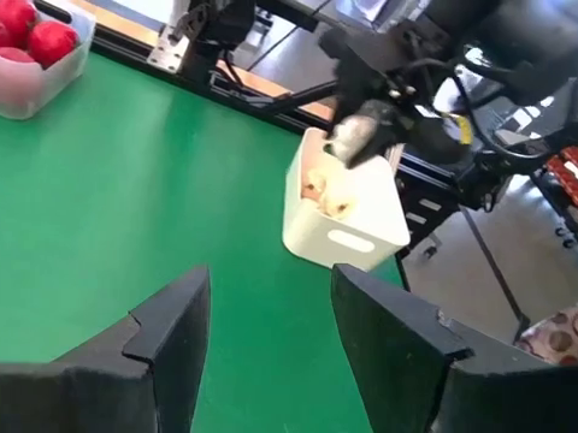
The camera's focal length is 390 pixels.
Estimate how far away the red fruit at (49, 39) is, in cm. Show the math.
Physical span ~ 5.2 cm
Edge pixels: (36, 26), (64, 54)
Apparent span = sqrt((64 - 36)**2 + (54 - 26)**2) = 40 px
Depth = focal length * physical span / apparent span = 390 * 5.2 / 40 = 50.7 cm
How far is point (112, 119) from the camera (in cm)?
54.1
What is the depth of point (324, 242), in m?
0.474
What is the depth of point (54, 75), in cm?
48.3
